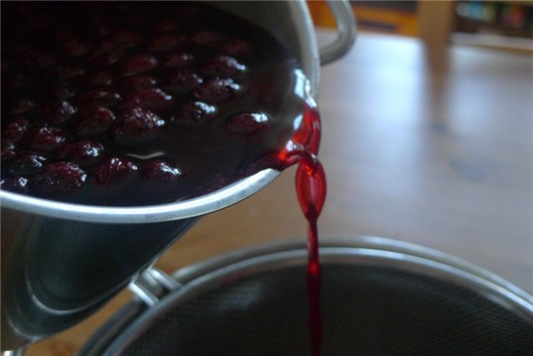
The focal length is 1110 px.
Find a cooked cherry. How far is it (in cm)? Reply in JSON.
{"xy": [58, 179], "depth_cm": 39.1}
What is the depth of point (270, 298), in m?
0.497
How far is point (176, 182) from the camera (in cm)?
39.7
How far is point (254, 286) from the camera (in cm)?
49.9
